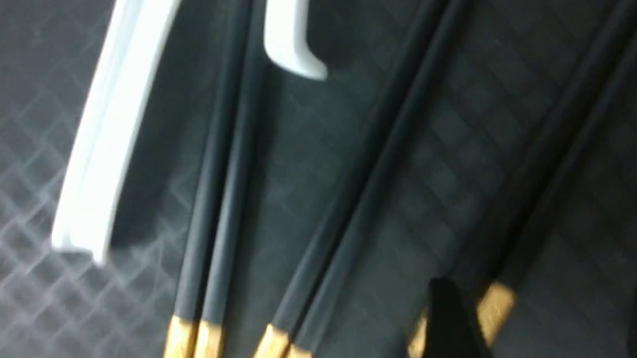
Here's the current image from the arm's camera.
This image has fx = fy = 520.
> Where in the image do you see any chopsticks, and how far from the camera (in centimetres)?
573,140, 13.7 cm
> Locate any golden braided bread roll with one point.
I can't see the golden braided bread roll here.
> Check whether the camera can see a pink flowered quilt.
nope
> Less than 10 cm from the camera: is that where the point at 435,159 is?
nope
